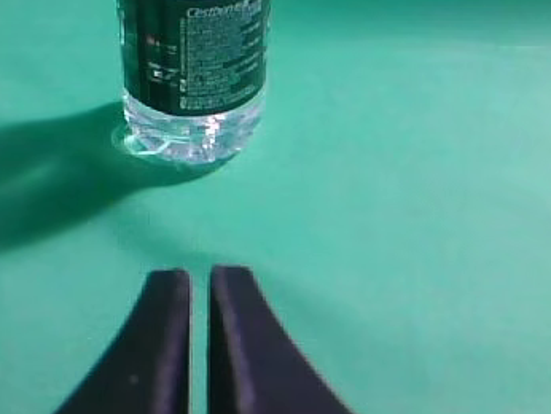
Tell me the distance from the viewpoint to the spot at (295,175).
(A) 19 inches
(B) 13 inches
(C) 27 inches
B
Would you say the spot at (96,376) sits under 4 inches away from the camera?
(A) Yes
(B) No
A
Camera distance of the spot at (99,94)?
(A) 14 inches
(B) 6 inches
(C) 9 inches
A
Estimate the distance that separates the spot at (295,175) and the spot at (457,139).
3 inches.
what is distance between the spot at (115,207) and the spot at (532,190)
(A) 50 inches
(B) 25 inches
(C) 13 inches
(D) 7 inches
D
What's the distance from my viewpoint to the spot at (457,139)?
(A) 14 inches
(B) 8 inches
A
